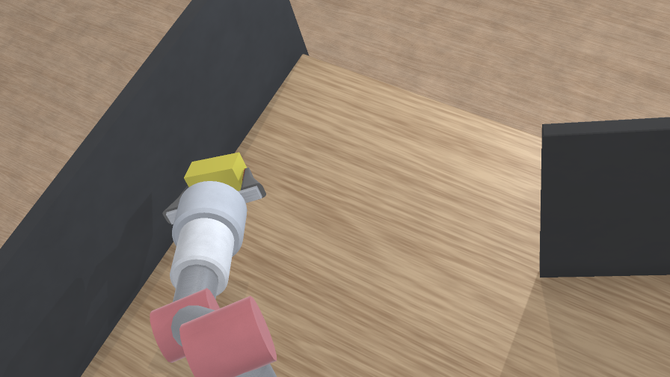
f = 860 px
Camera distance of pixel [237, 265] in m? Leave out the unit.
1.16
how far pixel [303, 111] from pixel [169, 191]
(in m) Leave out the unit.
0.24
Pick the nearer of pixel [163, 365] and pixel [584, 108].
pixel [163, 365]
am i right that pixel [169, 191] is further from camera than pixel [585, 16]
Yes or no?
No.
Guess how far pixel [12, 161] is from the lens. (in m) Leave out the unit.
2.43
the depth at pixel [303, 111] in m? Leave out the unit.
1.27
Tell me how far it is between pixel [584, 108] and pixel [585, 16]. (in m) Leave out the unit.
0.30
